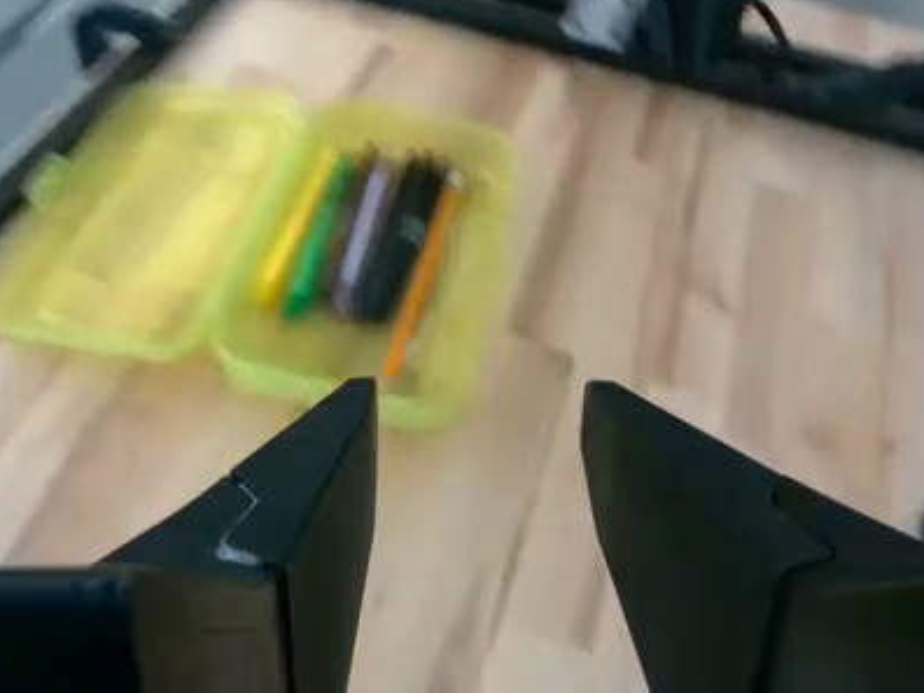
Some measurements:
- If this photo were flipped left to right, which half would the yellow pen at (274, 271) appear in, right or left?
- Right.
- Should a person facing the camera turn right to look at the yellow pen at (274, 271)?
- Yes.
